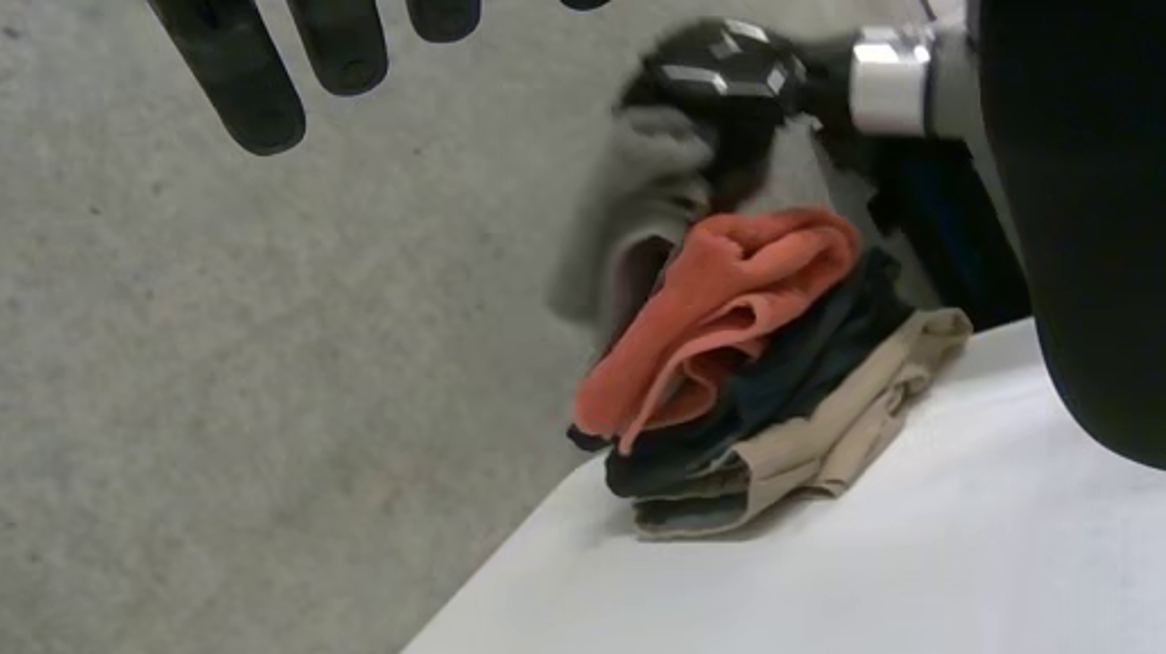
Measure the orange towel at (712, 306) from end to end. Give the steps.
Physical size ≈ 22.8 cm
Edges: (586, 431), (812, 209)
Size in the image = √((812 − 586)² + (431 − 209)²) = 317 px
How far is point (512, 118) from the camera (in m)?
1.095
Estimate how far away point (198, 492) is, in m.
0.695
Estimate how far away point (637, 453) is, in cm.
67.0
